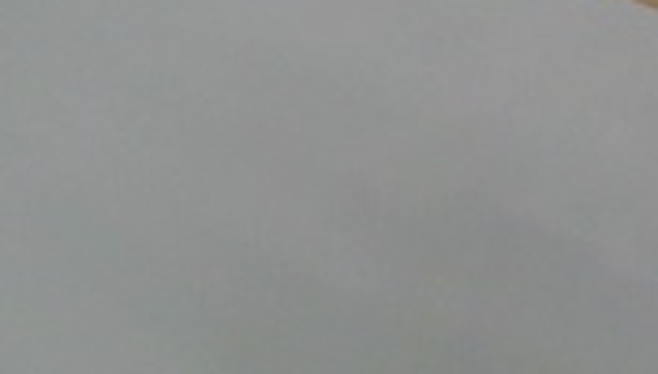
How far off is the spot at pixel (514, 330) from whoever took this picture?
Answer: 0.26 meters
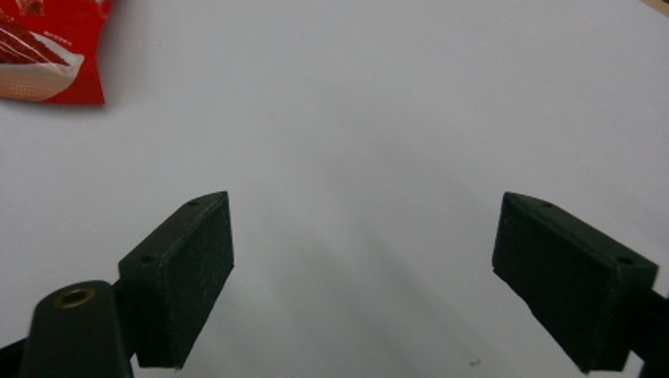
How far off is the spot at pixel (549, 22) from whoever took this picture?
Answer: 0.24 meters
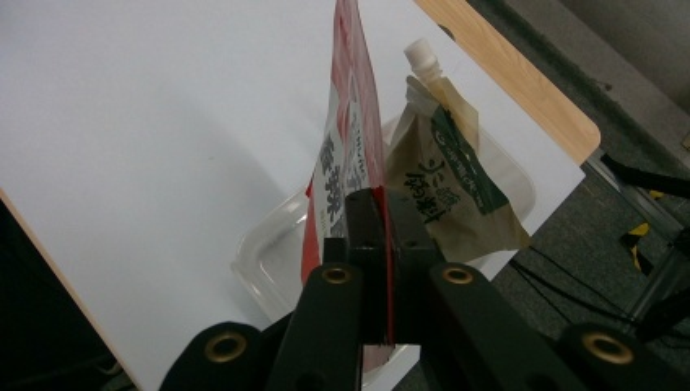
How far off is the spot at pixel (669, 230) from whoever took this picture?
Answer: 1.15 meters
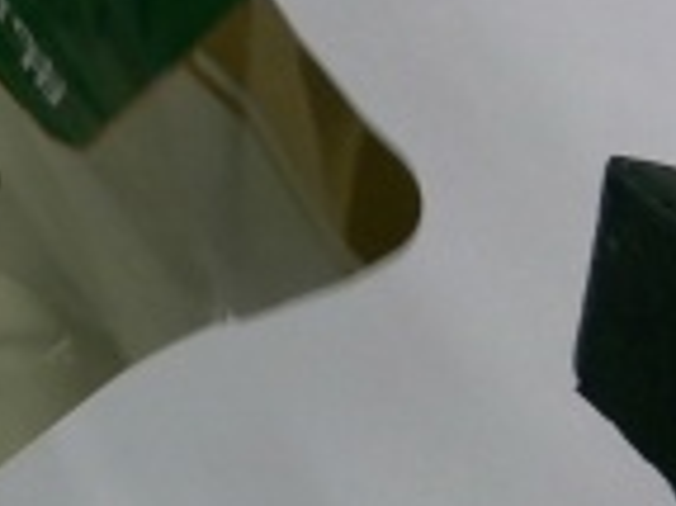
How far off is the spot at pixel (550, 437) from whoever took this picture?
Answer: 0.26 meters
